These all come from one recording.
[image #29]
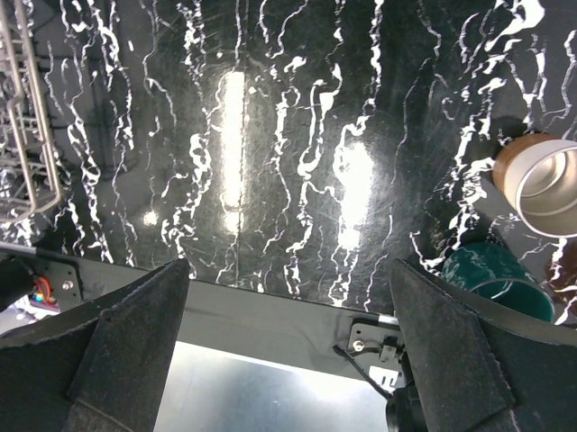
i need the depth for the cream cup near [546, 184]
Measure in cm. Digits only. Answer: 35
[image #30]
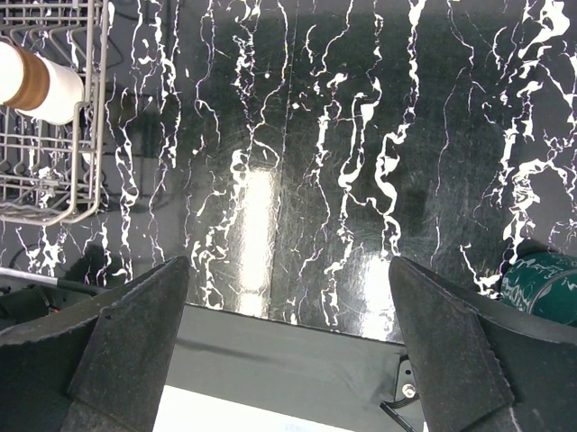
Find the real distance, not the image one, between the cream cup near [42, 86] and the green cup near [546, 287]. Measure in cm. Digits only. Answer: 55
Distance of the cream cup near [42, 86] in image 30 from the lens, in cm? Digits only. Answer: 40
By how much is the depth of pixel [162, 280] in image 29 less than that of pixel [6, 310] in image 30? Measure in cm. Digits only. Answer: 32
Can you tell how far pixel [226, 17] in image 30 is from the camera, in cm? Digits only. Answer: 41
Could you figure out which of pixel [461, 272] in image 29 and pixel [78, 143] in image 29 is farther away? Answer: pixel [78, 143] in image 29
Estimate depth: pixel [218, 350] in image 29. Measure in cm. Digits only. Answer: 54
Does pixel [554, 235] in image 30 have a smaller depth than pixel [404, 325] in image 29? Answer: No
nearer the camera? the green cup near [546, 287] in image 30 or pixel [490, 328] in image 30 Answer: pixel [490, 328] in image 30
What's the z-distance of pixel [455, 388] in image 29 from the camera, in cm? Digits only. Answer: 9
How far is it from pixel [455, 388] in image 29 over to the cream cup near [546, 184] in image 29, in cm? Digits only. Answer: 34
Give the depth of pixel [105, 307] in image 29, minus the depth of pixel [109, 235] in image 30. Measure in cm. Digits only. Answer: -39
